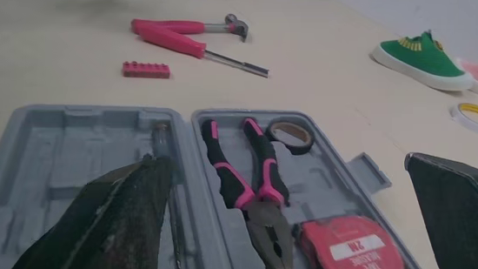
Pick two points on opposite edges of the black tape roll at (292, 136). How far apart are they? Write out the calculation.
Real size: about 4.5 cm
Edge pixels: (270, 123), (310, 147)
Size in the image = sqrt((310 - 270)^2 + (147 - 123)^2) = 47 px
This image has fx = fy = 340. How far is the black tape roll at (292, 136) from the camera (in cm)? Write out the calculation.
Depth = focal length * real size / size in the image = 340 * 4.5 / 47 = 32.6 cm
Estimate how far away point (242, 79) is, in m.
0.426
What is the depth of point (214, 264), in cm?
19.2
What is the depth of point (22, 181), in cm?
21.3
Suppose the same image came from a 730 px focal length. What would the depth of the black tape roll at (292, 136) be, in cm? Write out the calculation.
Depth = focal length * real size / size in the image = 730 * 4.5 / 47 = 69.9 cm
